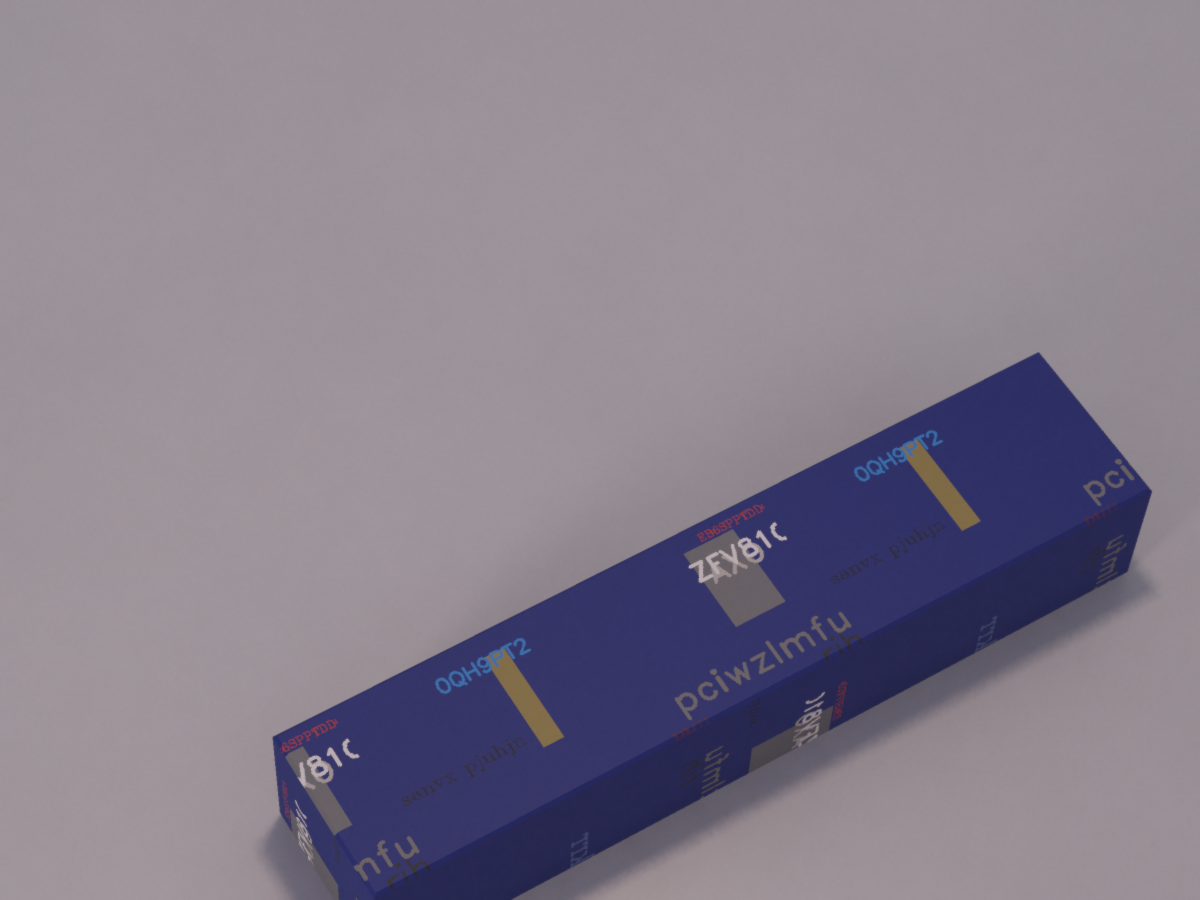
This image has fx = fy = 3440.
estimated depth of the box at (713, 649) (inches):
28.4
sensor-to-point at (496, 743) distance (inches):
27.8
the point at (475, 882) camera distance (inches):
27.9
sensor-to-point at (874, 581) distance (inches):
28.8
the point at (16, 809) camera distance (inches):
28.9
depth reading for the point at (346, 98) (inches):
33.3
